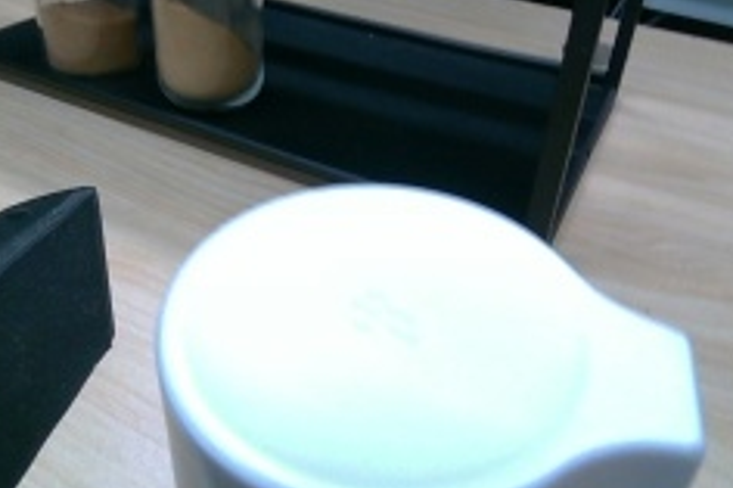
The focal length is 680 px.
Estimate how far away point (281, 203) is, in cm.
9.9
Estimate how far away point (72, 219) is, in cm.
8.3
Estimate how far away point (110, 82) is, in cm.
38.5
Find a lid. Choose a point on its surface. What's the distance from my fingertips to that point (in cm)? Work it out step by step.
Where the fingertips would meet: pixel (422, 204), depth ~ 11.2 cm
Lid: pixel (411, 365), depth ~ 7.5 cm
Forward = object depth - fingertip depth = 7.5 - 11.2 = -3.7 cm
Right of the fingertips ~ -0.4 cm
Down from the fingertips ~ 1.6 cm
Distance = sqrt(forward**2 + right**2 + down**2) = sqrt((-3.7)**2 + (-0.4)**2 + 1.6**2) = 4.1 cm
